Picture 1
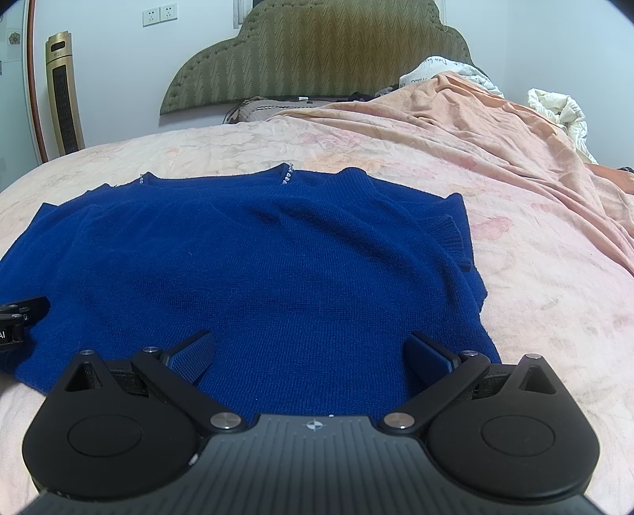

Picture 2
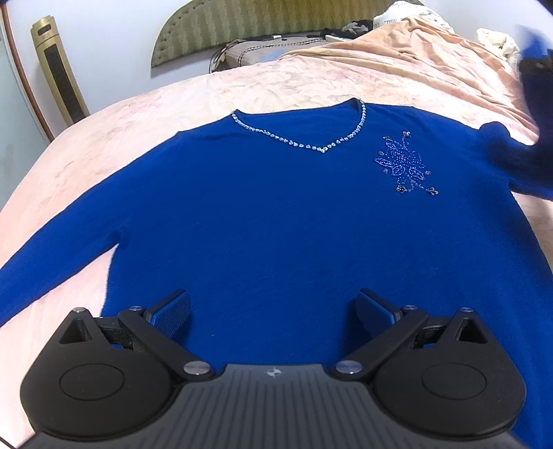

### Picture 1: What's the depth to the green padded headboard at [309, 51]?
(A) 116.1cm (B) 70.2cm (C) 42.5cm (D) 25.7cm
(A) 116.1cm

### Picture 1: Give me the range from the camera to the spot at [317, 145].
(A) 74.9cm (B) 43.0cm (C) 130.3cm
(B) 43.0cm

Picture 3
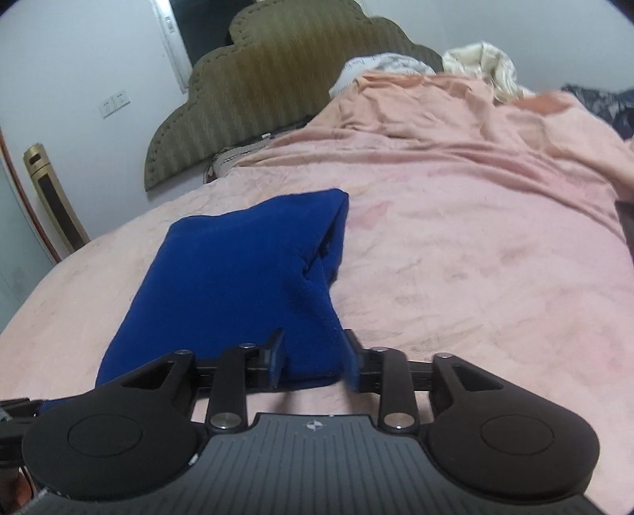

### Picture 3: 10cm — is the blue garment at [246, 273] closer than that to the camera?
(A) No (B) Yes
(A) No

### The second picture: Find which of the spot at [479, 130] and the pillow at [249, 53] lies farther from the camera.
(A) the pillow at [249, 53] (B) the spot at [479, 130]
(A) the pillow at [249, 53]

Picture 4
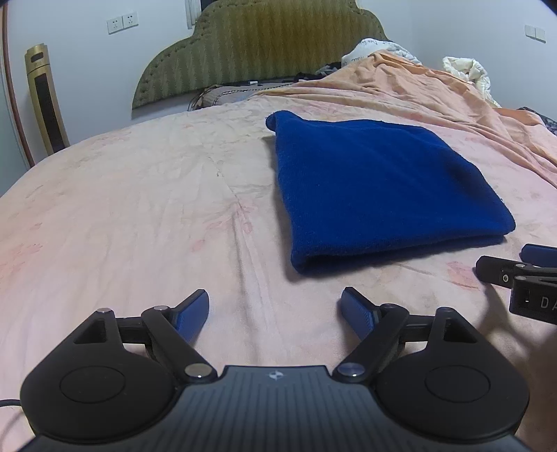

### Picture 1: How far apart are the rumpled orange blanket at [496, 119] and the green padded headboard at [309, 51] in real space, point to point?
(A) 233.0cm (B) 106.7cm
(B) 106.7cm

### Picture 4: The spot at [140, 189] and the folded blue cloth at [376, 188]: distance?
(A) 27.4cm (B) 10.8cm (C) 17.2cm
(A) 27.4cm

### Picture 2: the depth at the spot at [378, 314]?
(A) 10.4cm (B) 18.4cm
(A) 10.4cm

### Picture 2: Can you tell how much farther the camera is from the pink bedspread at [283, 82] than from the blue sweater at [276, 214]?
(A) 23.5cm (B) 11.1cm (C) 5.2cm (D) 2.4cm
(A) 23.5cm

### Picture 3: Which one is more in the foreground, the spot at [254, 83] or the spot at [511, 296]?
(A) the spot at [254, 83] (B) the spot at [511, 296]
(B) the spot at [511, 296]

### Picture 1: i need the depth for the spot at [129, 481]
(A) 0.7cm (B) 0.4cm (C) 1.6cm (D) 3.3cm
(D) 3.3cm

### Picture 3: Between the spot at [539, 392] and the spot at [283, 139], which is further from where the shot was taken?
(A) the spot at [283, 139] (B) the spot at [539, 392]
(A) the spot at [283, 139]

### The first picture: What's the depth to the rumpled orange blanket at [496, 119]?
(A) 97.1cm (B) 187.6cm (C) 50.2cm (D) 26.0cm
(C) 50.2cm

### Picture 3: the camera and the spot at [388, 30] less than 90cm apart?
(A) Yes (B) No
(B) No

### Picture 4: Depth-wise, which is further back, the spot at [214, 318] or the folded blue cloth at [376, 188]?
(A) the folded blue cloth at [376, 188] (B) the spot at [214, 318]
(A) the folded blue cloth at [376, 188]

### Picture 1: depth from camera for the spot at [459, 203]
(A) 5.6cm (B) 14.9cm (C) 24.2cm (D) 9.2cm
(C) 24.2cm

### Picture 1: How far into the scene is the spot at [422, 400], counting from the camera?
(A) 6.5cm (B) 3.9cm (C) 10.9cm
(A) 6.5cm

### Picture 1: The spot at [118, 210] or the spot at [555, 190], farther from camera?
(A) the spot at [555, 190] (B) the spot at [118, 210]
(A) the spot at [555, 190]

